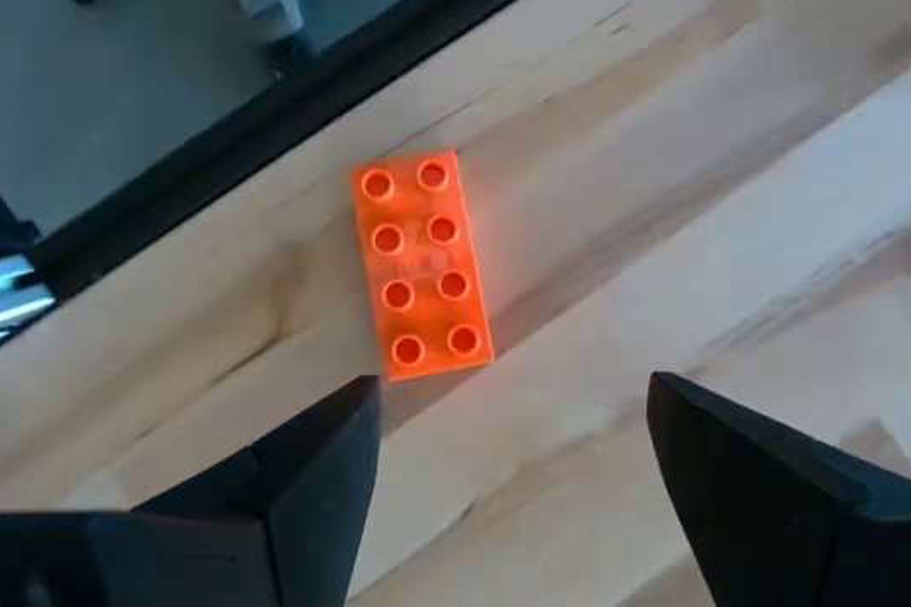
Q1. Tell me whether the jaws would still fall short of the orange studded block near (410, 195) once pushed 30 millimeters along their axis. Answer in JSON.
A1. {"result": true}

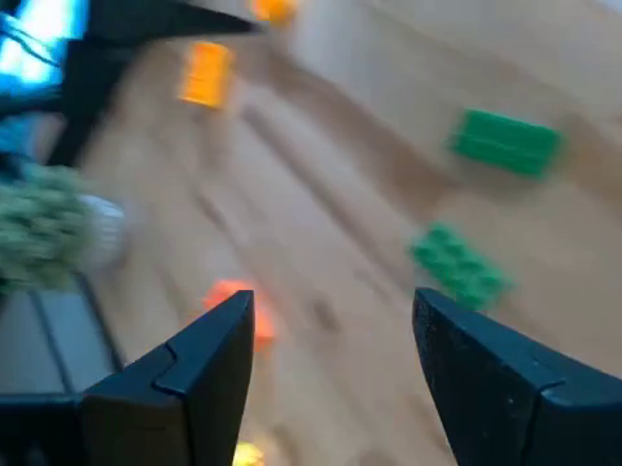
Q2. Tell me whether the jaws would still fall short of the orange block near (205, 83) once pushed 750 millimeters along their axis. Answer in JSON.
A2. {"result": false}

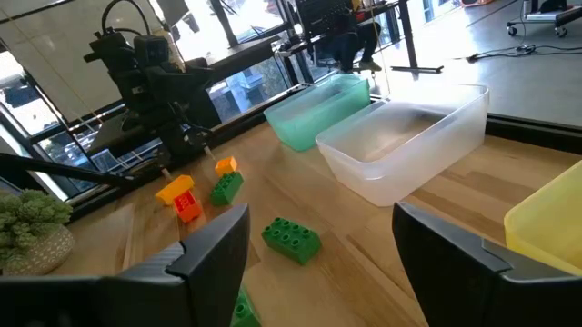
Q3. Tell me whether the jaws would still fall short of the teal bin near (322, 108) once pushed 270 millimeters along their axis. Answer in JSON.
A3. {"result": true}

